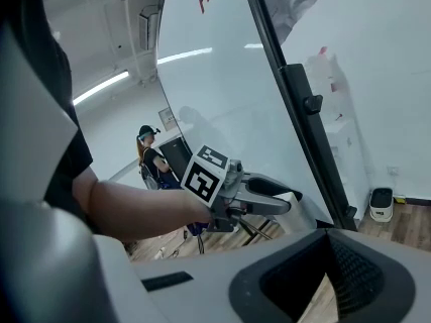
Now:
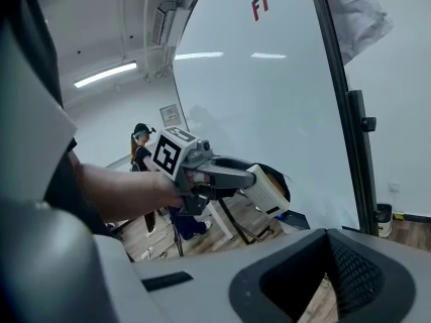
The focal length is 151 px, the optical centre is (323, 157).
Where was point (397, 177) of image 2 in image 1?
[396, 159]
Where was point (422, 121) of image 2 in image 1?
[418, 98]
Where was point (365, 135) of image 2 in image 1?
[312, 118]
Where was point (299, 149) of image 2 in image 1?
[259, 140]
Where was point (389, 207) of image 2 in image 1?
[389, 191]
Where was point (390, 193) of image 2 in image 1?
[389, 176]
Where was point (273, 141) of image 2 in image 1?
[238, 134]
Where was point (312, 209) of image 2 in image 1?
hidden
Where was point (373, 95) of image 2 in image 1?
[364, 73]
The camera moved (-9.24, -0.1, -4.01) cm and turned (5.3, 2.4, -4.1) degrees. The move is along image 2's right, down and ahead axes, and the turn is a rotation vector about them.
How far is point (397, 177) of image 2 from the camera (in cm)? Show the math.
Match in image 1: (396, 159)
Lens distortion: too large to triangulate
Depth by eye ≈ 115.1 cm
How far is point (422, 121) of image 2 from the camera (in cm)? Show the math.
Match in image 1: (418, 98)
Lens distortion: too large to triangulate
Depth by eye ≈ 90.0 cm
